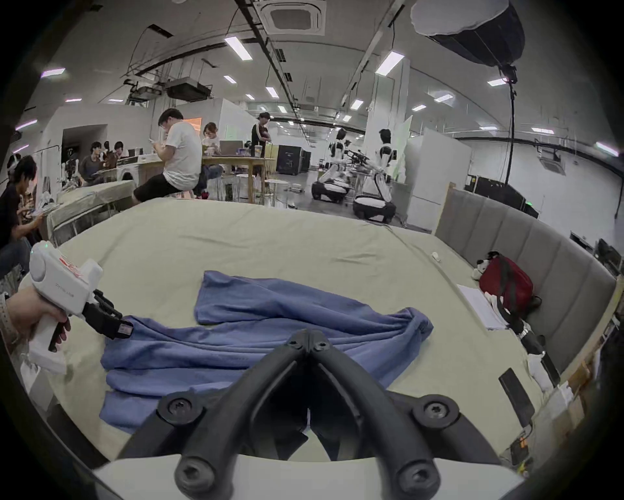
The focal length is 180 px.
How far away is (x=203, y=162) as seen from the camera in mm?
1581

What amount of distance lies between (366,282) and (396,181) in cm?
328.0

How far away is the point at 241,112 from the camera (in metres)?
5.903

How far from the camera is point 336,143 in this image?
3.184m

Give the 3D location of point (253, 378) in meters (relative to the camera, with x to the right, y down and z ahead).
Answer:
(-0.025, 0.054, 0.064)

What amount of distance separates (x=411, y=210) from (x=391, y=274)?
2797 millimetres

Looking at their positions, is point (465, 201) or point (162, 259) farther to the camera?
point (465, 201)

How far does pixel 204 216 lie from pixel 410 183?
315.4 centimetres

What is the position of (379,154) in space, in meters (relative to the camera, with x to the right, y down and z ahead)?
(1.048, -1.492, 2.511)

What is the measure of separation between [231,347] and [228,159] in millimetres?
1835

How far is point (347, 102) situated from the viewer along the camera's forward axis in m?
5.960

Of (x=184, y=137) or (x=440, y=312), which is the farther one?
(x=184, y=137)

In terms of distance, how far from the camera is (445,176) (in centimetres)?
243.2

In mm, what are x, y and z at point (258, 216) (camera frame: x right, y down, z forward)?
(-255, -162, 851)

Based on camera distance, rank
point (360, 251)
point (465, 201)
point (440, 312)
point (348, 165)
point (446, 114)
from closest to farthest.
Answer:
point (440, 312)
point (360, 251)
point (465, 201)
point (348, 165)
point (446, 114)

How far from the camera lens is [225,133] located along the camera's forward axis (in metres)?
5.506

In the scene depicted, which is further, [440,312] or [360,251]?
[360,251]

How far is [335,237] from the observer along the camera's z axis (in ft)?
2.434

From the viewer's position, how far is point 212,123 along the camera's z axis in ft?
6.678

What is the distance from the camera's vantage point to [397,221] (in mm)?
3178

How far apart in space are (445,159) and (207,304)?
3.524m

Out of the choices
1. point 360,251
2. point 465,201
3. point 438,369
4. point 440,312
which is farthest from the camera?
point 465,201

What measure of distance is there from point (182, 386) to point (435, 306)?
0.578m
